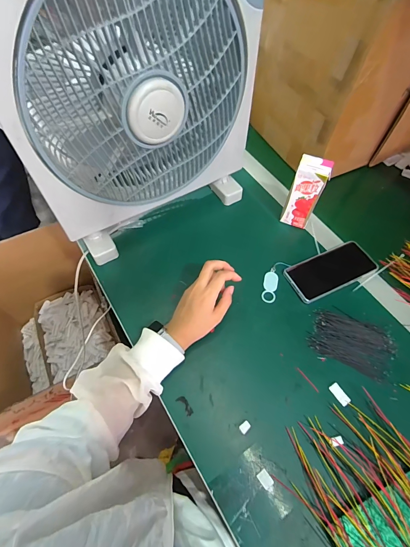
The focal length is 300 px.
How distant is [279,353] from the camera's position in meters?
0.468

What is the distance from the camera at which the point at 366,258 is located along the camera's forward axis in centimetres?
56.8

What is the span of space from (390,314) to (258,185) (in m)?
0.352

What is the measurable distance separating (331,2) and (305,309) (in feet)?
1.575

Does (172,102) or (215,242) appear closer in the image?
(172,102)

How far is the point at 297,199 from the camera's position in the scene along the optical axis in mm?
536

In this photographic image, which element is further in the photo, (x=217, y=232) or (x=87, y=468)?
(x=217, y=232)

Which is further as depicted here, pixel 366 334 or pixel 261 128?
pixel 261 128

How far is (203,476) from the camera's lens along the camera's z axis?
388 millimetres

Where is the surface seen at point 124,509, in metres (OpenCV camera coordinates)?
(-0.071, 0.208, 0.261)

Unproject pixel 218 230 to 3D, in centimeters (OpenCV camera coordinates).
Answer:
(2.6, -8.6, 60.3)

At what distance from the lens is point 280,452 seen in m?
0.402

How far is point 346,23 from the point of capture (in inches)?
17.78

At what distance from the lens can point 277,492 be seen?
1.235 feet

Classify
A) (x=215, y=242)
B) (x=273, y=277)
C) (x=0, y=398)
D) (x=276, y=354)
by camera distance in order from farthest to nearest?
(x=0, y=398)
(x=215, y=242)
(x=273, y=277)
(x=276, y=354)

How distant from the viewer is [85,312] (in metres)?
1.107

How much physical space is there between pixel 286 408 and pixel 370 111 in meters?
0.541

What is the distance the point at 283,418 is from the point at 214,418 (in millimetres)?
98

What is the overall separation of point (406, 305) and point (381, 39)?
1.343ft

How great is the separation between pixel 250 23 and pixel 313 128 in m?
0.236

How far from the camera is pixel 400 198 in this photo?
2.308 ft

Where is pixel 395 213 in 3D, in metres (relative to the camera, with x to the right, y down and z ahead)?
(0.462, -0.144, 0.723)

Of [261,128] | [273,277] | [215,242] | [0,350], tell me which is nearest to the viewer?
[273,277]
